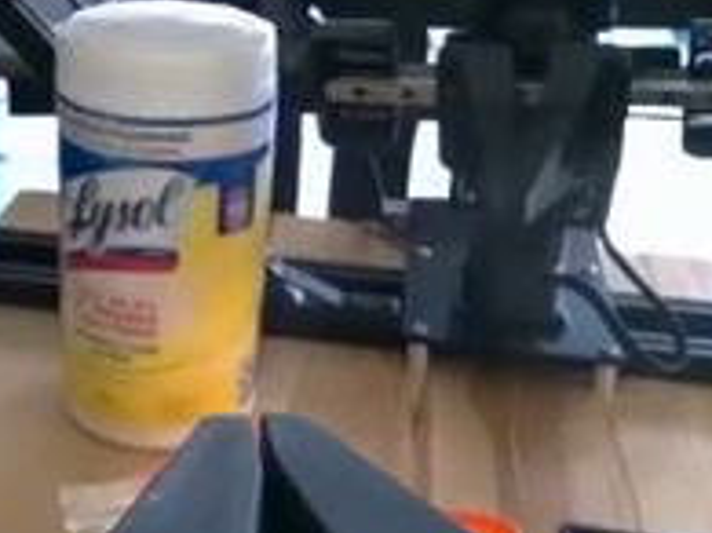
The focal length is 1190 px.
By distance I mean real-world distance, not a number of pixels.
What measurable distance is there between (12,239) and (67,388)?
0.18 m

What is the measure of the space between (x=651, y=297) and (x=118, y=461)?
345mm

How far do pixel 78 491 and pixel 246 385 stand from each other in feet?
0.61

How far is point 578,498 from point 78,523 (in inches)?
10.88

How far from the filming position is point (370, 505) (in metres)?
0.08

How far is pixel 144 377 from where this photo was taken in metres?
0.58

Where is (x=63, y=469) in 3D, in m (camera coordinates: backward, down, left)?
(-0.586, 0.103, 0.149)

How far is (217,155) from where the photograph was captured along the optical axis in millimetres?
545

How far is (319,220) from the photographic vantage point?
2.901 feet

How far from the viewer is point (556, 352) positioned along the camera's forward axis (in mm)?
708

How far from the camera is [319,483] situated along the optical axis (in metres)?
0.09

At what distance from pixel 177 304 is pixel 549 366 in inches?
10.11

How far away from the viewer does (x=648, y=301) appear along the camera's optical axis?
0.78m

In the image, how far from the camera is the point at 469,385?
703 mm

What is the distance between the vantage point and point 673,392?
719mm

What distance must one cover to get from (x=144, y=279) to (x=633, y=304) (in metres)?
0.34

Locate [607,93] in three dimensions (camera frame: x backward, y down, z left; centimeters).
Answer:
(-48.2, -6.8, -9.5)

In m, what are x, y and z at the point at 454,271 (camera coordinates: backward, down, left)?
(-0.774, 0.003, -0.059)
